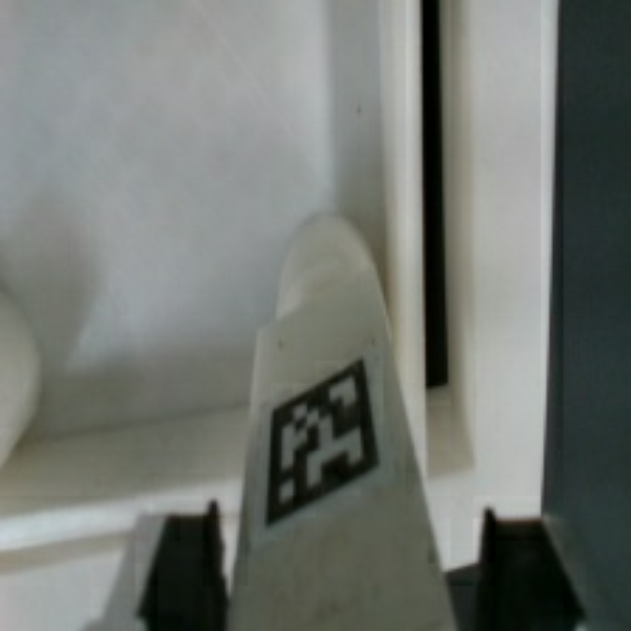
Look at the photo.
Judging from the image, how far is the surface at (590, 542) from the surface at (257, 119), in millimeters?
153 mm
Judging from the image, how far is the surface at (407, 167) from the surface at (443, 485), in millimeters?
54 mm
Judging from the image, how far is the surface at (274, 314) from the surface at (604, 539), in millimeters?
136 mm
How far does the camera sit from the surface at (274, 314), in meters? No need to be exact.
0.15 m
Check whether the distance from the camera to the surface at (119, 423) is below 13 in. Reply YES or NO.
YES
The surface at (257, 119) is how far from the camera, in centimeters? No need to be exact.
13 cm
